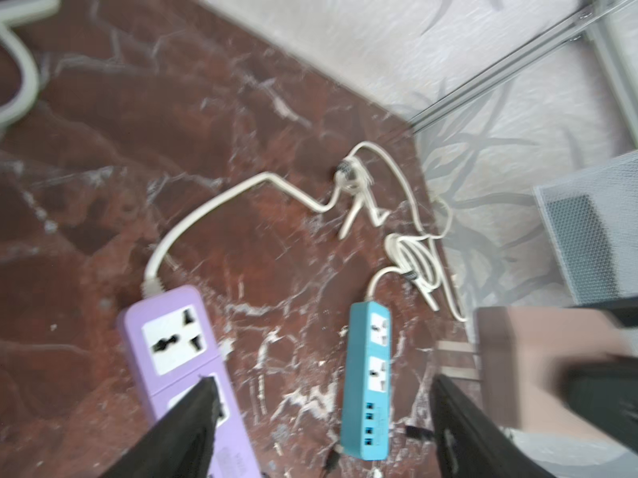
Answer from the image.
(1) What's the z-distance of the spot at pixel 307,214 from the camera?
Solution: 353 mm.
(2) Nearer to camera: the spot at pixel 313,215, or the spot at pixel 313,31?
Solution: The spot at pixel 313,215.
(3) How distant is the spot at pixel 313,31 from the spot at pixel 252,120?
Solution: 222 mm.
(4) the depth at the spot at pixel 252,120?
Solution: 331 mm.
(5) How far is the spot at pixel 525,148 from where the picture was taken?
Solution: 606 mm.
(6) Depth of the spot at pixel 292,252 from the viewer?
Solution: 321 mm.
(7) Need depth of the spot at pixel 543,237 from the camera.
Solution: 588 mm.
